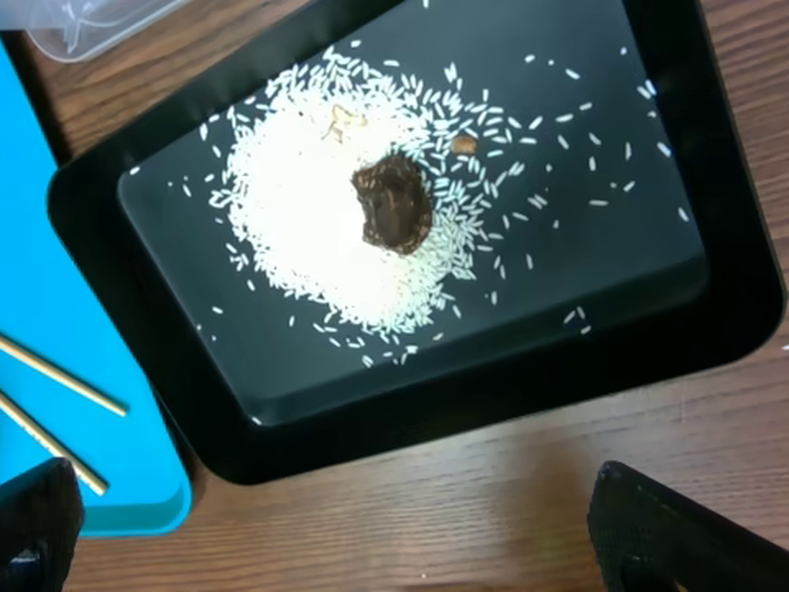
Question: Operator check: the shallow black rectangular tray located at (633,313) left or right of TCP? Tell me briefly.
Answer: Confirmed: right.

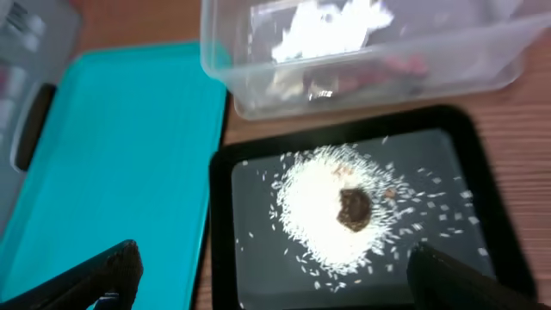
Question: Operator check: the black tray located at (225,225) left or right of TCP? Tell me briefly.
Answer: Confirmed: left.

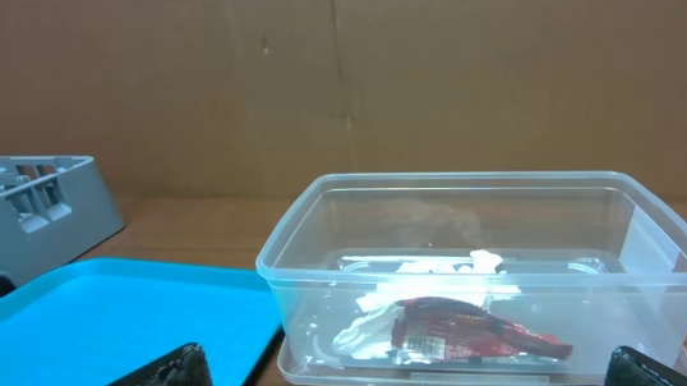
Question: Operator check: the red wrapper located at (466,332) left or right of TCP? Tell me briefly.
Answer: Confirmed: right.

